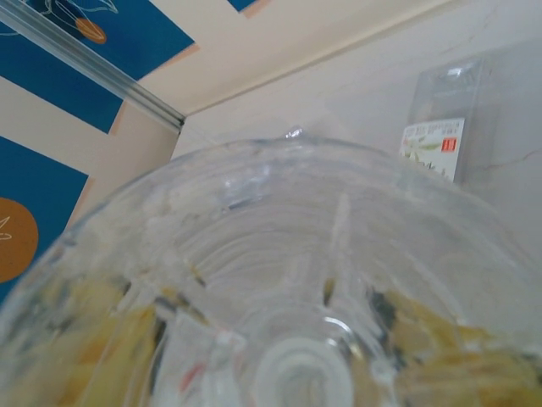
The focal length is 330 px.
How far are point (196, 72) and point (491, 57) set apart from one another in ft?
1.778

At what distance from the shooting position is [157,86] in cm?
78.3

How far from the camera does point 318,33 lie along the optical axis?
0.536 metres

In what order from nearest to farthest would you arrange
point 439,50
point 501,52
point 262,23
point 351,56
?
1. point 501,52
2. point 439,50
3. point 351,56
4. point 262,23

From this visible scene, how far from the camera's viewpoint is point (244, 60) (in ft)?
2.083

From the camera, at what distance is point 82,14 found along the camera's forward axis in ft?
2.067

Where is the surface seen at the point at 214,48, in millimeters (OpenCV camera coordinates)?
(-103, -291, 624)

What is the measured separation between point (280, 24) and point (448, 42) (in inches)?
10.27

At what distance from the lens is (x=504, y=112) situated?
318 millimetres

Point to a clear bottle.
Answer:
(279, 255)

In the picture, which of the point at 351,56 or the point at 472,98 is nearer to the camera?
the point at 472,98

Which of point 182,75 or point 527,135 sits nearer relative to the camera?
point 527,135

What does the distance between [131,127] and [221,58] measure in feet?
1.037

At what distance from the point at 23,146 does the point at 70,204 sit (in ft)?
0.467

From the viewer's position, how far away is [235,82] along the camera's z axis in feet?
2.298

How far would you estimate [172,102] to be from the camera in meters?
0.834

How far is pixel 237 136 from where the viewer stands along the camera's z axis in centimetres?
63.1

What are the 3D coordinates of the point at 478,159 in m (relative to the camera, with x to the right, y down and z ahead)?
(0.200, -0.042, 0.316)
